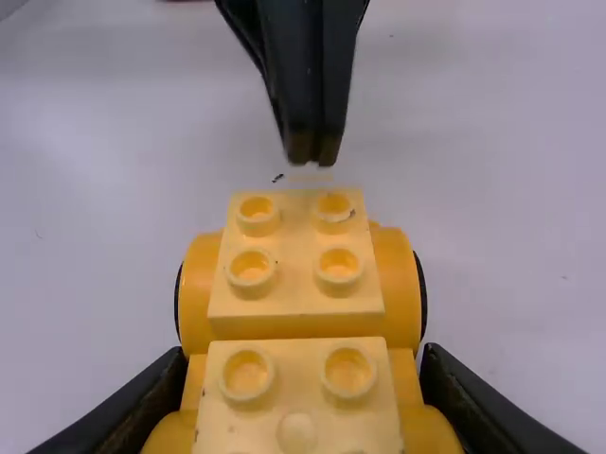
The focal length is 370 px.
### What's the camera's distance to the small yellow block at (291, 396)?
(A) 6cm
(B) 4cm
A

